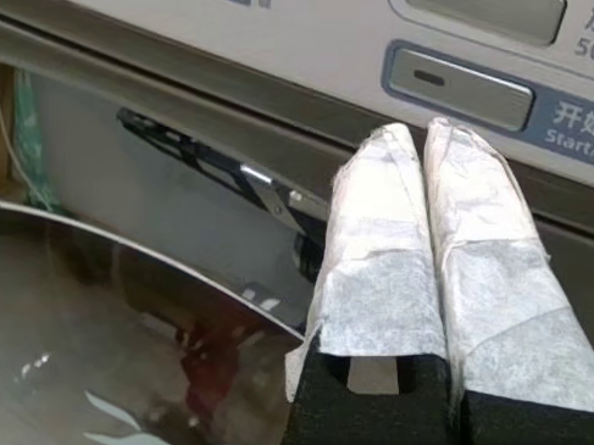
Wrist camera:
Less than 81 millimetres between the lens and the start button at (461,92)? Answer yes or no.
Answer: No
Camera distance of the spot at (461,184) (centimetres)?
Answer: 12.1
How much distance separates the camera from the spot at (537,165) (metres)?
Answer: 0.157
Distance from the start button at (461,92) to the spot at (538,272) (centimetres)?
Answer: 6.1
